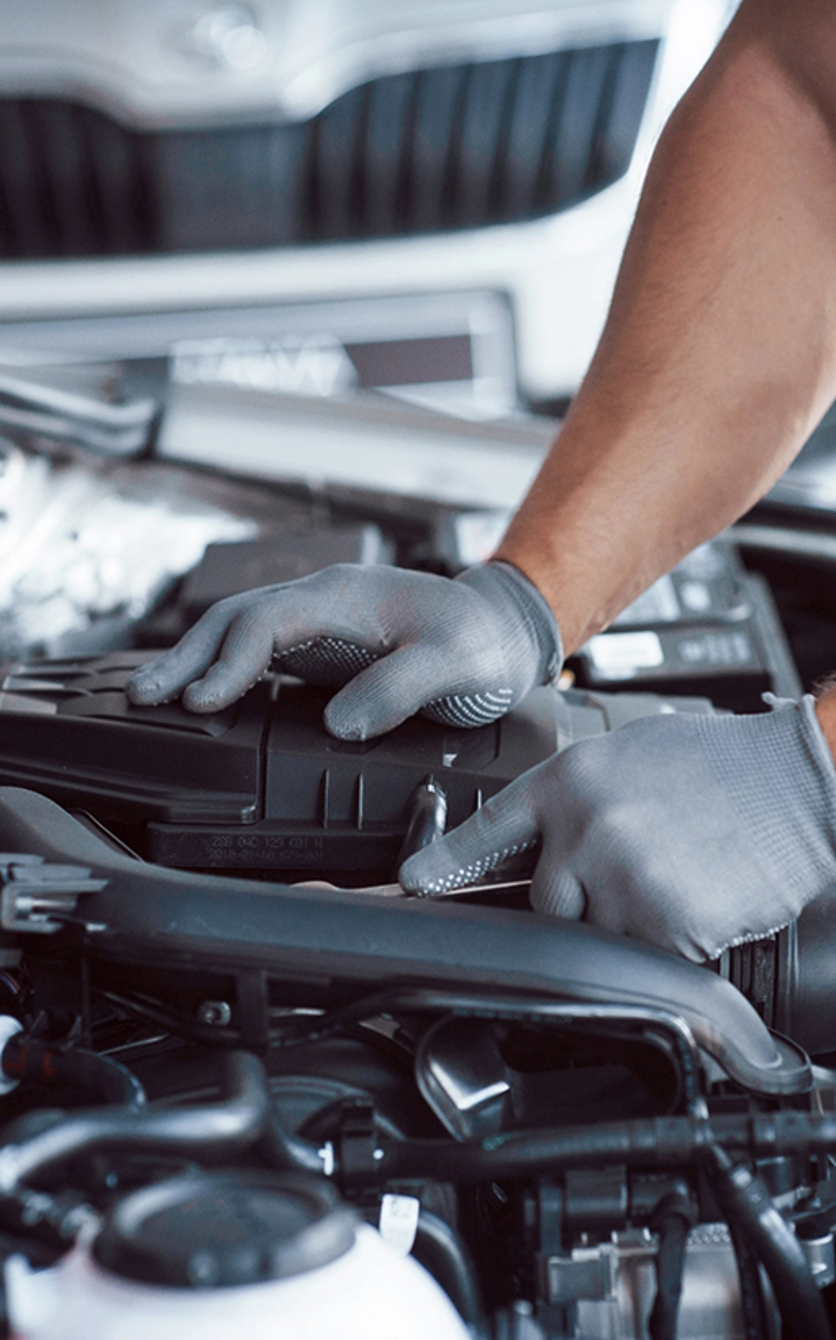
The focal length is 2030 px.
the coolant reservoir cap at pixel (225, 1231) span = 7.5 cm
distance from the coolant reservoir cap at pixel (225, 1231) to the glove cuff at pixel (533, 616) = 44.9 cm
